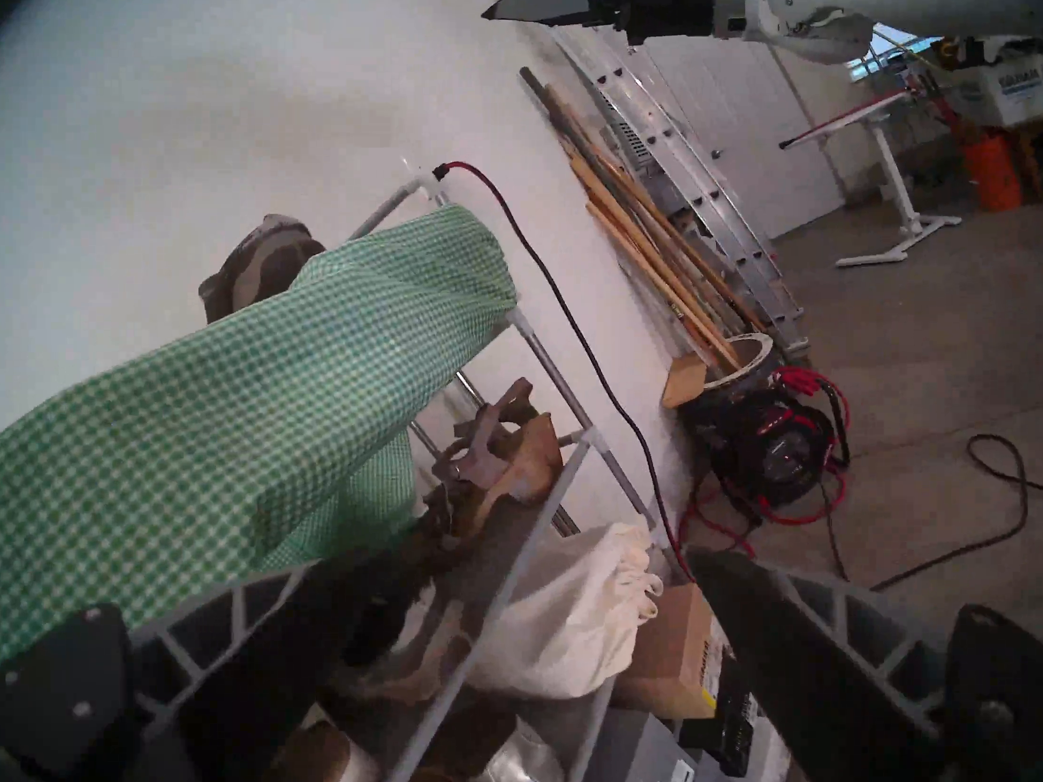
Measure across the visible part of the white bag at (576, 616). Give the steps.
True span ≈ 23.3 cm
Opposite edges: (520, 696), (641, 525)
Span in pixels = √((641 − 520)² + (696 − 525)²) = 209 px
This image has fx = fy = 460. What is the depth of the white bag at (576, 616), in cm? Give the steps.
Depth = focal length × true span ÷ span in pixels = 460 × 23.3 ÷ 209 = 51.3 cm
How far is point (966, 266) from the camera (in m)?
1.65
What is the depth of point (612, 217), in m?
1.59
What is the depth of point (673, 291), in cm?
159.7
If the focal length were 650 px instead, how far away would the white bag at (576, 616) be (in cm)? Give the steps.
Depth = focal length × true span ÷ span in pixels = 650 × 23.3 ÷ 209 = 72.5 cm
